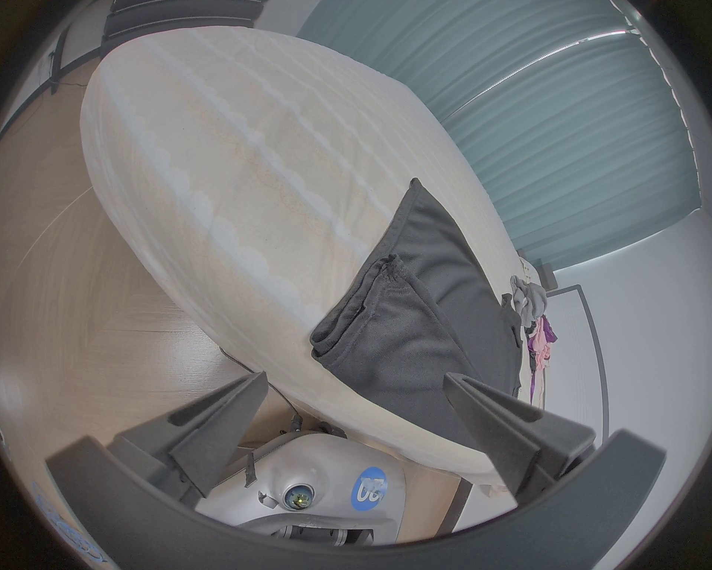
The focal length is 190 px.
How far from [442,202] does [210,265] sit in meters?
0.40

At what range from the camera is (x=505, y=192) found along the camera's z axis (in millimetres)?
1277

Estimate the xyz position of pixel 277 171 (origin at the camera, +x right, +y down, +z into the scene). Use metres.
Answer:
(-0.065, -0.095, 0.140)

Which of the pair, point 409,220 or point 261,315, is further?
point 409,220

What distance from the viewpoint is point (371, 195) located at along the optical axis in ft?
0.69

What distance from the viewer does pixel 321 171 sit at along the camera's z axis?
17.0cm

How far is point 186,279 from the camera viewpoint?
0.402 ft

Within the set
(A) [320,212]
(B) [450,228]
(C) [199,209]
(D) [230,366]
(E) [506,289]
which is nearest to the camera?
(C) [199,209]

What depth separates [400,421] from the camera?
0.596 feet

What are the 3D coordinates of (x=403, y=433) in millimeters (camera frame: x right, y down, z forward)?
(58, 180, 195)

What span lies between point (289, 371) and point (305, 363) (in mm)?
25

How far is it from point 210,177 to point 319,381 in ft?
0.60

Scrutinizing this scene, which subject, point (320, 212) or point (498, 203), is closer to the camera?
point (320, 212)

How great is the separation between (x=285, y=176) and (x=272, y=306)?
0.353ft

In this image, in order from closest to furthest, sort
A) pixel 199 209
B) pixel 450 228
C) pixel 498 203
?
1. pixel 199 209
2. pixel 450 228
3. pixel 498 203

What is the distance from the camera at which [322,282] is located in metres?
0.14

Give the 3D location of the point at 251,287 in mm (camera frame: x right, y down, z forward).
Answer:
(-70, 2, 121)

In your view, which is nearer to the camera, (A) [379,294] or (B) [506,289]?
(A) [379,294]

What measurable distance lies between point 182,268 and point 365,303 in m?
0.15

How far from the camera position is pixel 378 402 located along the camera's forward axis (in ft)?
0.54

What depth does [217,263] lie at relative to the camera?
11.3cm

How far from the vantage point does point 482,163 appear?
4.016ft

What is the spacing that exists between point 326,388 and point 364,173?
23.6cm
